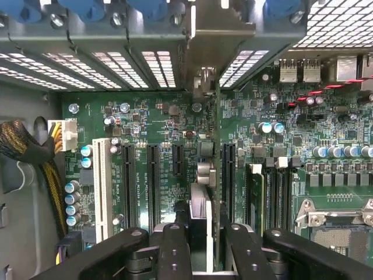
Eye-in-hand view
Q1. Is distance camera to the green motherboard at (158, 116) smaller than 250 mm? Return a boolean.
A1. true

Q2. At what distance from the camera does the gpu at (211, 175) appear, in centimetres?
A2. ~12.5 cm

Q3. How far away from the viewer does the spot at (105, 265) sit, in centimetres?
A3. ~8.5 cm

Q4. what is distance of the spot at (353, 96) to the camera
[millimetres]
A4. ~185 mm

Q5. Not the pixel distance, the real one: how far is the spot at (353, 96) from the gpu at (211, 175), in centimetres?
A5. ~14.7 cm

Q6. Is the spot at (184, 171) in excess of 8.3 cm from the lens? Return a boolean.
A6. true

